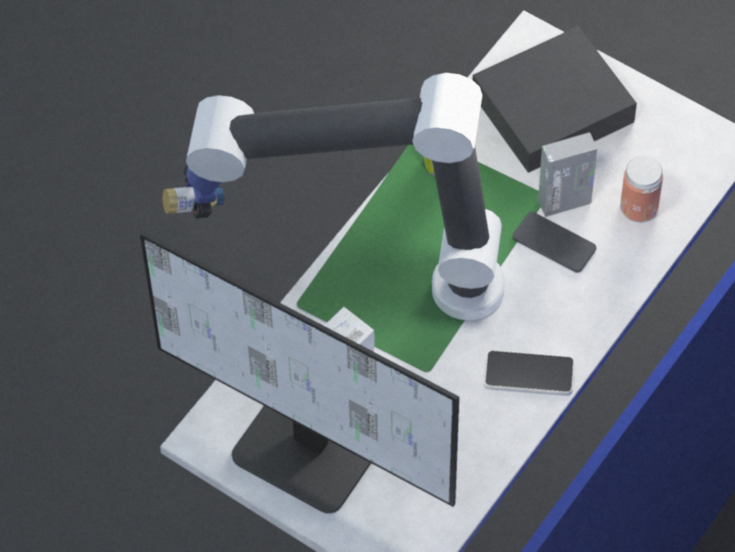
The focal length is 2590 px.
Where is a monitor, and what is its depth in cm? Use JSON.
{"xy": [303, 387], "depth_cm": 428.9}
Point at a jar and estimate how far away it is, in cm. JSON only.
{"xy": [642, 188], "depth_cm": 464.9}
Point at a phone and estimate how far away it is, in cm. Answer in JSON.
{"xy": [554, 241], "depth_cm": 470.8}
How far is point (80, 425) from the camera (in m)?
5.474
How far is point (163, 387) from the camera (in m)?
5.521
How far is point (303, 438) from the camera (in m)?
4.472
